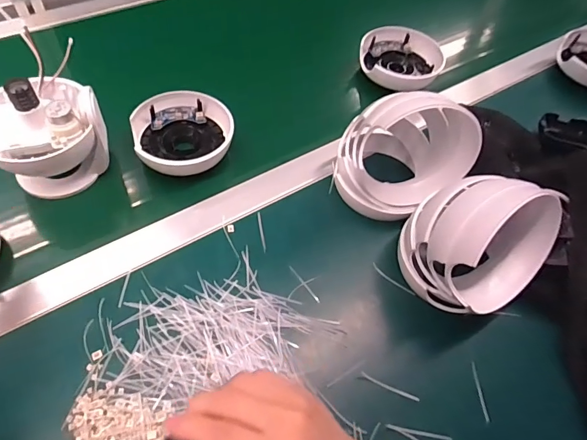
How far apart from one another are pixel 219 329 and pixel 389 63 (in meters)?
0.458

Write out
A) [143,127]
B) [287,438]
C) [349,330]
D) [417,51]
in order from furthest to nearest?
[417,51] > [143,127] > [349,330] > [287,438]

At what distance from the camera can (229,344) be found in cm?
35.8

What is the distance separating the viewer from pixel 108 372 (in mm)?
333

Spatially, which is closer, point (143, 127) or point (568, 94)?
point (143, 127)

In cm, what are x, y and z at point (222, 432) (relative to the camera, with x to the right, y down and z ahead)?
(-4.0, 11.9, 22.3)

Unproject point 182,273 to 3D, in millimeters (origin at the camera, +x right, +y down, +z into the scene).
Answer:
(-111, 54, 395)

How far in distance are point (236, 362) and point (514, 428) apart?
24.2 centimetres

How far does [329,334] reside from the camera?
0.381m

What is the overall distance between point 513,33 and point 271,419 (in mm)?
1479

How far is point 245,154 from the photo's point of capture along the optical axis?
3.141 feet

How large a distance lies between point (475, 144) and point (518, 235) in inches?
3.75

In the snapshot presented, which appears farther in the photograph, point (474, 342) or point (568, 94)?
point (568, 94)

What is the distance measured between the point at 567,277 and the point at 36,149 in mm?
541

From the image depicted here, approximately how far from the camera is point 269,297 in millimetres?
390

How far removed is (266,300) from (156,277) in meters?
0.110

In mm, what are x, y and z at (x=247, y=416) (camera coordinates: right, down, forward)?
(-27, 112, 229)

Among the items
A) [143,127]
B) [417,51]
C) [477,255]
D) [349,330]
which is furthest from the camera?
[417,51]

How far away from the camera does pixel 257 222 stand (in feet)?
1.430

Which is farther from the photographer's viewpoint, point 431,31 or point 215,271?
point 431,31

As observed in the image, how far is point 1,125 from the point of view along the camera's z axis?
379 millimetres

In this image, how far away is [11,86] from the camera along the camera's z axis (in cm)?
35.6

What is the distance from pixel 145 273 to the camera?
38.8cm
